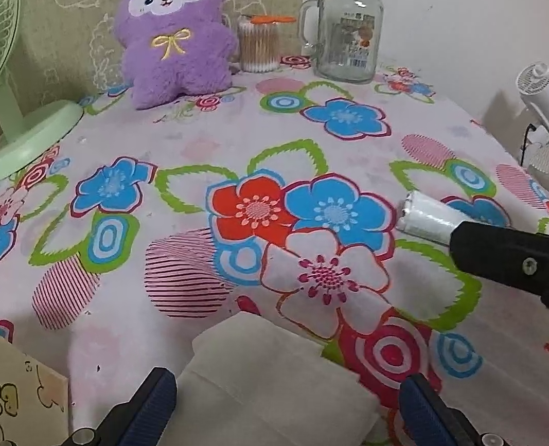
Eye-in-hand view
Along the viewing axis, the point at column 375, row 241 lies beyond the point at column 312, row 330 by 0.04 m.
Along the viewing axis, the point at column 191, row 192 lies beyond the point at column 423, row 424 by 0.14 m.
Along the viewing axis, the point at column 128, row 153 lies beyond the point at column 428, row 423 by 0.19 m.
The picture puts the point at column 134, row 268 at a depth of 0.17 m.
